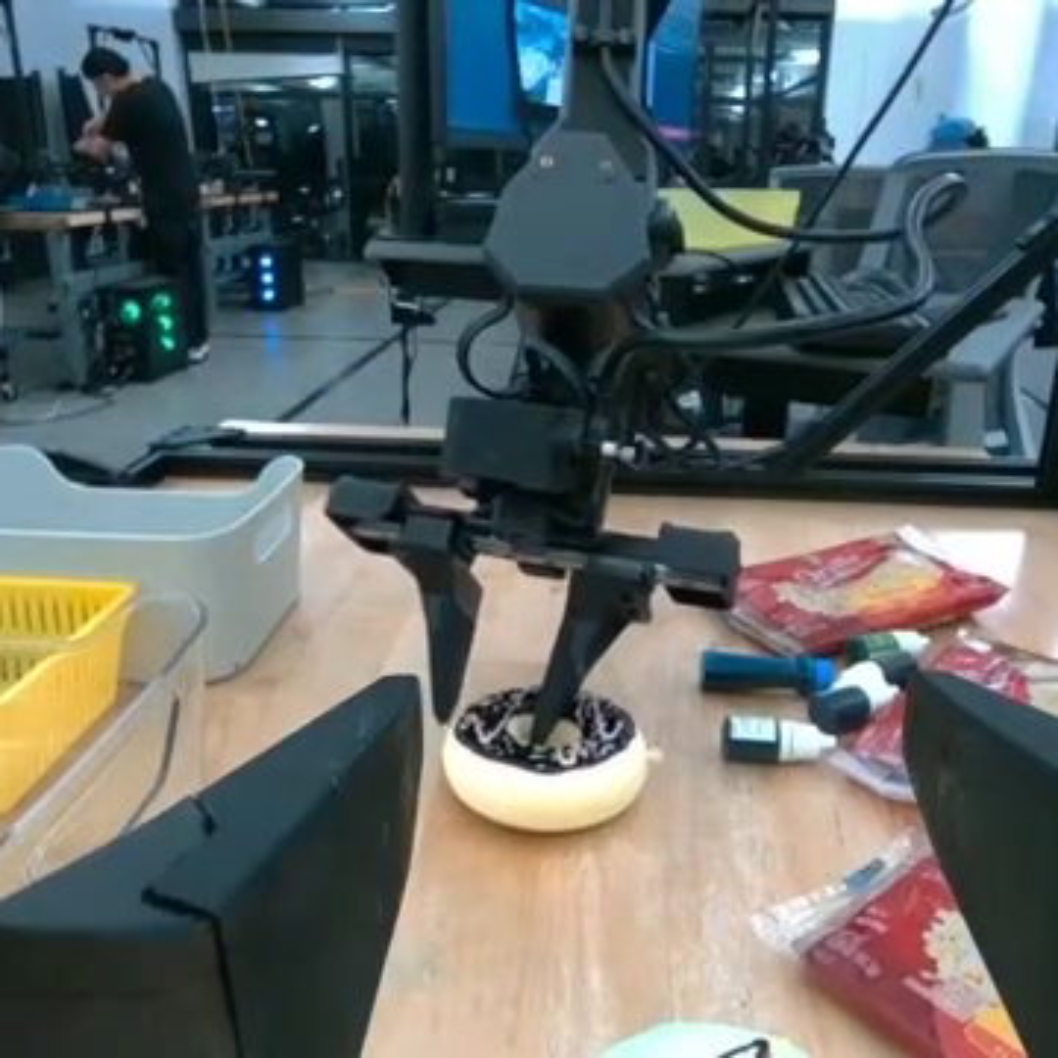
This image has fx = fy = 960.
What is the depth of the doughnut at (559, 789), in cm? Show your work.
True size ≈ 8.4 cm
Opposite edges: (442, 759), (648, 759)
Size in the image = 648 - 442 = 206 px
Depth = focal length × true size / size in the image = 960 × 8.4 / 206 = 39.1 cm
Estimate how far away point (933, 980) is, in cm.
29.8
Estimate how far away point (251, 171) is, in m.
4.701
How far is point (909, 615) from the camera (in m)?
0.524
